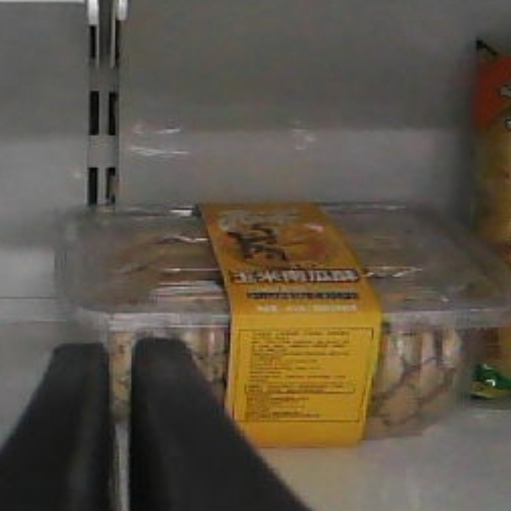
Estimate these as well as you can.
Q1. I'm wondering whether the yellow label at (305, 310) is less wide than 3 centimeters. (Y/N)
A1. N

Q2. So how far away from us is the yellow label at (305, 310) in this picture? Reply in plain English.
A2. The yellow label at (305, 310) lies at roughly 48.8 centimeters from the camera.

